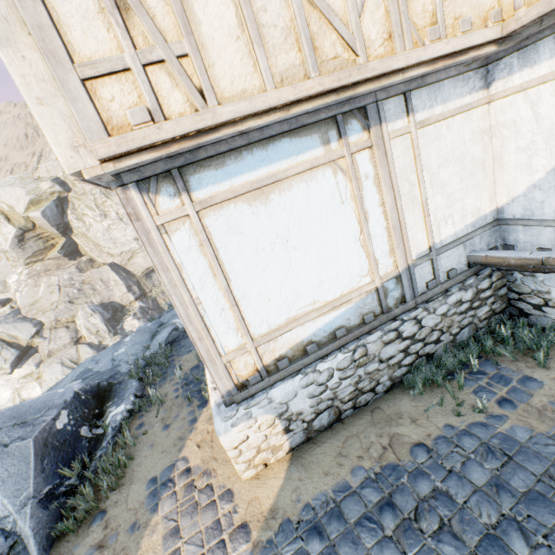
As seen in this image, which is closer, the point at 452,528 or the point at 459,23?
the point at 452,528

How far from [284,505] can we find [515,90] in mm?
5906

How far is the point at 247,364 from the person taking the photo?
3592mm

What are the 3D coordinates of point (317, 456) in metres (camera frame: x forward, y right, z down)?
(3.67, 0.53, 2.37)

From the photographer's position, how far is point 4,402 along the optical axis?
22125 mm

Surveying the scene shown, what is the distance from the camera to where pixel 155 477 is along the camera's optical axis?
13.9ft

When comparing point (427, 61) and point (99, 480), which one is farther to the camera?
point (99, 480)

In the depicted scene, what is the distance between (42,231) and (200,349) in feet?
118

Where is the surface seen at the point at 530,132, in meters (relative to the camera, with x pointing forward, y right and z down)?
(3.64, 3.32, -1.91)

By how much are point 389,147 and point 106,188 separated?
3.53 meters

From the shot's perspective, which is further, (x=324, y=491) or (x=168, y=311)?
(x=168, y=311)

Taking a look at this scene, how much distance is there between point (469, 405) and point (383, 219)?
268 cm

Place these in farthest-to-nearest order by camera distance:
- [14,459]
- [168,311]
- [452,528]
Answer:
1. [168,311]
2. [14,459]
3. [452,528]

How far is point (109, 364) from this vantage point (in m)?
7.91

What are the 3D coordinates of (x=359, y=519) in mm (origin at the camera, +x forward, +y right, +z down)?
(2898, 856, 2532)

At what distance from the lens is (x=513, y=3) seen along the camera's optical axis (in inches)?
111

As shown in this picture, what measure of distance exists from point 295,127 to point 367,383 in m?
3.53

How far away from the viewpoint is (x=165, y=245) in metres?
2.93

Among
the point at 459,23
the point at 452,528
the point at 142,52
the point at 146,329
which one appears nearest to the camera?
the point at 142,52

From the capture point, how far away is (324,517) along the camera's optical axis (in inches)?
119

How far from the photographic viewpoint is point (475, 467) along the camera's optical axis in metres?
2.97

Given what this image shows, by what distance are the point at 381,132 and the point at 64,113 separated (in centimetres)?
324

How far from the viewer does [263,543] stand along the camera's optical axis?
2.99 meters
